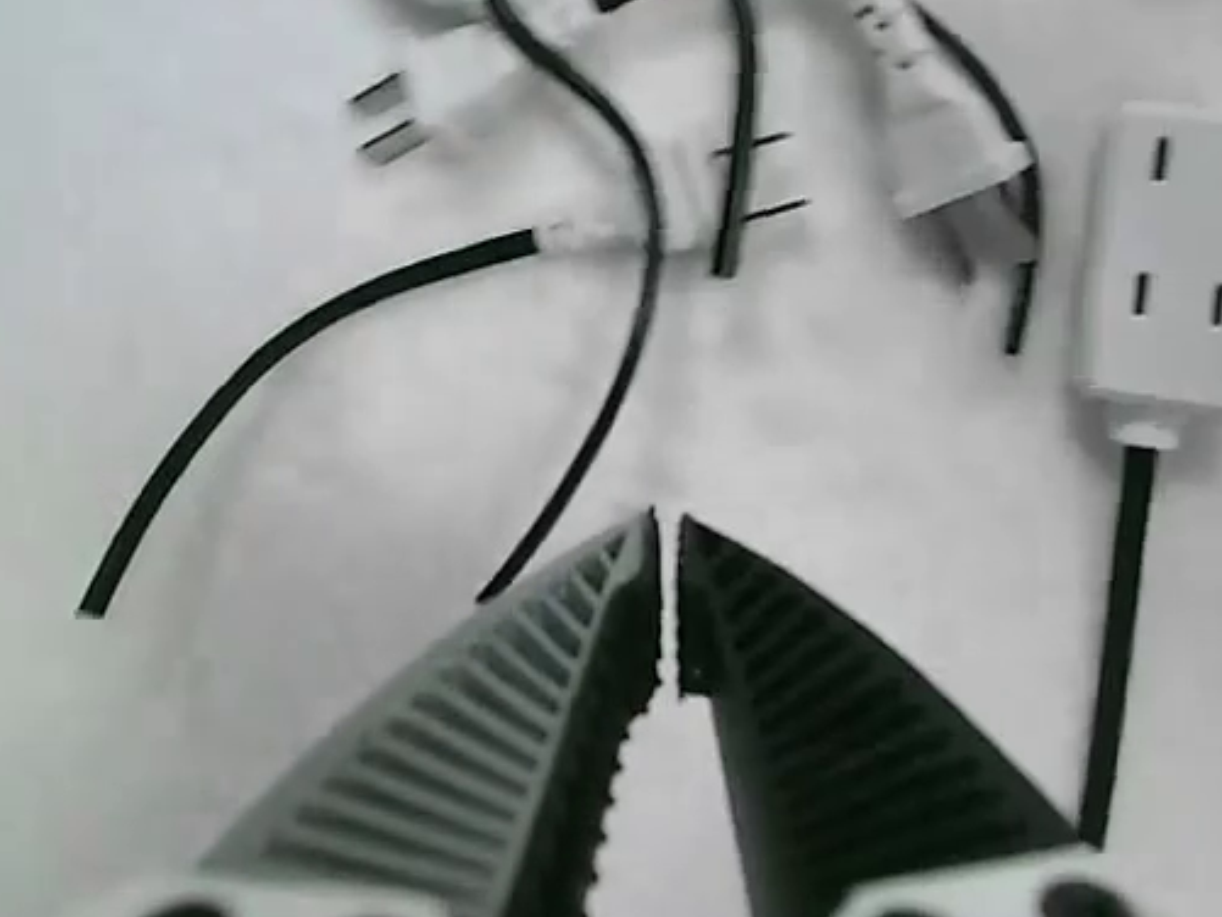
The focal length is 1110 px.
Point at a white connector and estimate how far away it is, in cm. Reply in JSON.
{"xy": [1191, 210], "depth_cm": 18.2}
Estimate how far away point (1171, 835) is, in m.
0.20
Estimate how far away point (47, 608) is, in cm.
22.8
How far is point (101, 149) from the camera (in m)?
0.21
